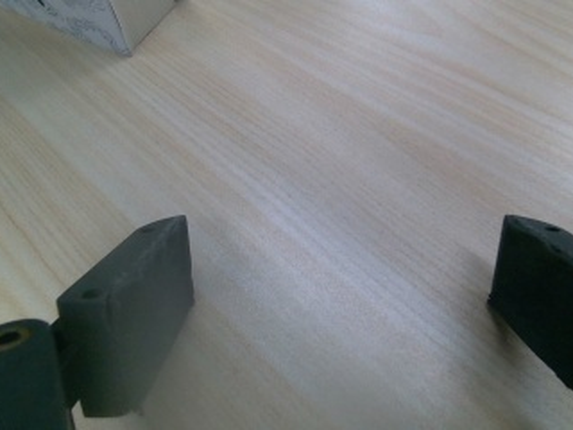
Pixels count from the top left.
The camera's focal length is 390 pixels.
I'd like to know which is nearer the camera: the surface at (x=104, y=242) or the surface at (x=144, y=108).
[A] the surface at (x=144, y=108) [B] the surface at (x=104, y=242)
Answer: [B]
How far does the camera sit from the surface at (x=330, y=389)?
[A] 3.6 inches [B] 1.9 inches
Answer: [A]
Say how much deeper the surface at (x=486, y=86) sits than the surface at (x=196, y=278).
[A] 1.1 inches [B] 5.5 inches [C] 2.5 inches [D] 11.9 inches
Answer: [A]
